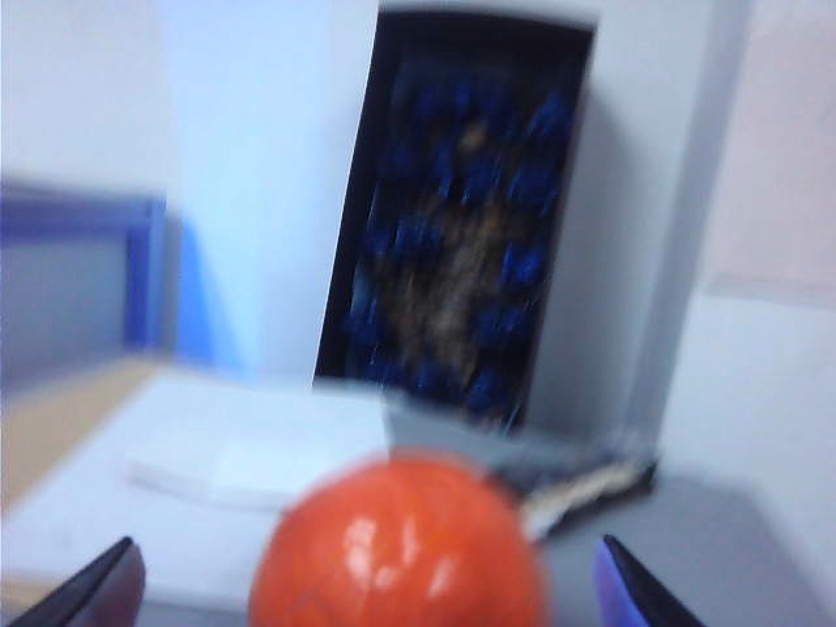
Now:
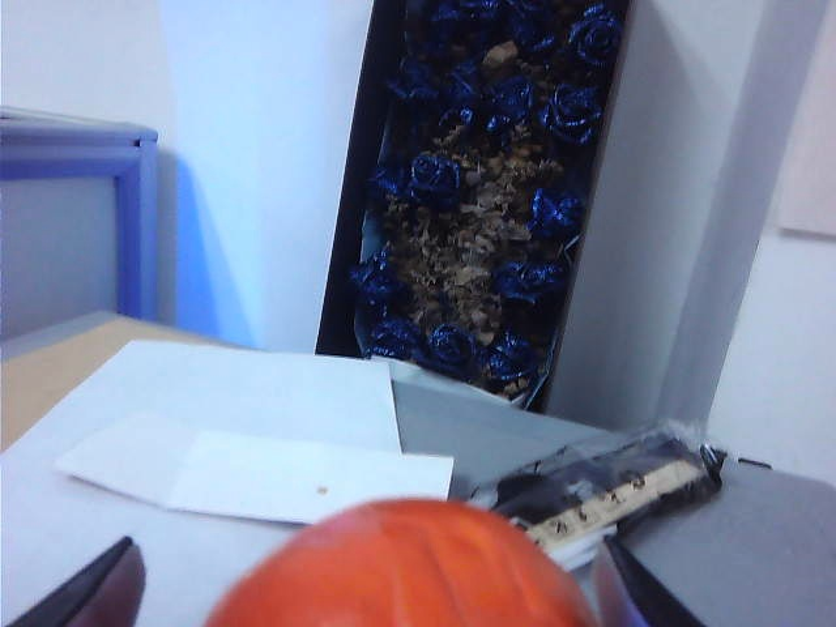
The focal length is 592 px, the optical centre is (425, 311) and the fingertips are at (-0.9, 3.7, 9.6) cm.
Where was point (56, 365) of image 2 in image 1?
[99, 397]
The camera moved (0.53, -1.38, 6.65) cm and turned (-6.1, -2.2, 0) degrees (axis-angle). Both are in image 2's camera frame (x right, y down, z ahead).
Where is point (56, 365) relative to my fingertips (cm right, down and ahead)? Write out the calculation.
Match in image 1: (99, 397)
Lens distortion: small
With the camera's turn undone = (99, 397) rotated by (6.1, 2.2, 0) degrees = (131, 332)
Shift in x = 131 - 56 = 75 px
Pixels from centre = 131 - 425 = -294 px
Depth = (focal length * move right - pixels from centre * move ahead) / shift = (592 * 0.53 - (-294) * 6.65) / 75 = (313.76 - (-1955.1)) / 75 = 2268.86 / 75 = 30.3 cm
Right of the camera: about -18.7 cm
Down from the camera: about 2.7 cm
Offset = (right, down, depth) - fingertips = (-18.7, 2.7, 30.3) - (-0.9, 3.7, 9.6) = (-17.8, -1.0, 20.7) cm
Between the fingers? no
